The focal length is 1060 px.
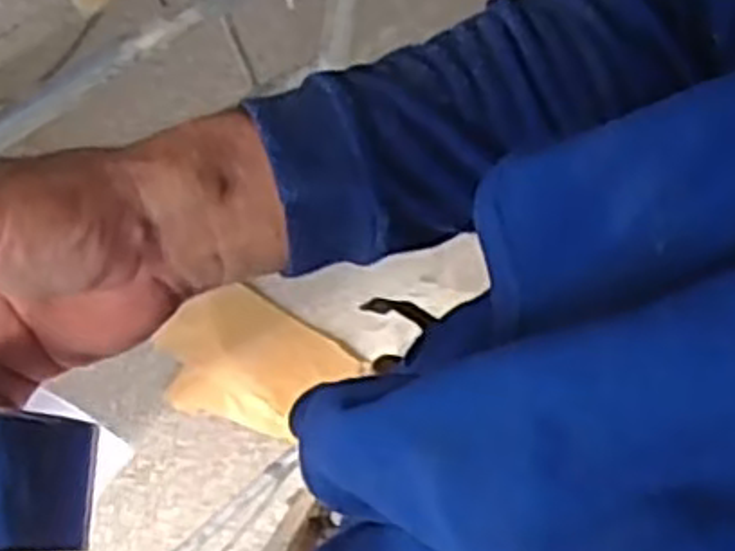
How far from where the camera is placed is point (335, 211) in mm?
378

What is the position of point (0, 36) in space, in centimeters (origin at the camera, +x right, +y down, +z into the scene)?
(-33.4, -21.8, 93.6)

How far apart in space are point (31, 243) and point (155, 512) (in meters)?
1.897

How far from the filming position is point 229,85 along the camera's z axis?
220.7 centimetres

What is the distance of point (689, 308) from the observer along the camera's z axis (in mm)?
214

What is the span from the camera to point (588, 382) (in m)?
0.233

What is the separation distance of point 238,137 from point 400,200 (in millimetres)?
63

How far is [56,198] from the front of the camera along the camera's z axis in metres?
0.332

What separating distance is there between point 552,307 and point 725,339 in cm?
10.9

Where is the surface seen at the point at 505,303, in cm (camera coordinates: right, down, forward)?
(4.3, 0.9, 33.9)

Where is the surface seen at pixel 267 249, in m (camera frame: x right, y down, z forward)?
(-0.036, -0.010, 0.380)

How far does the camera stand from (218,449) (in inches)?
84.79

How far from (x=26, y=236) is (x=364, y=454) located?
0.129 m

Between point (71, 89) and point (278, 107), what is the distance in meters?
0.629

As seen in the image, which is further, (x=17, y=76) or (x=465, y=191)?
(x=17, y=76)

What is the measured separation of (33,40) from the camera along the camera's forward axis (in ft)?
3.119

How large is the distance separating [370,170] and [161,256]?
0.079 metres

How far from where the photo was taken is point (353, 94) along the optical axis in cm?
37.5

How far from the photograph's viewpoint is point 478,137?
0.385m
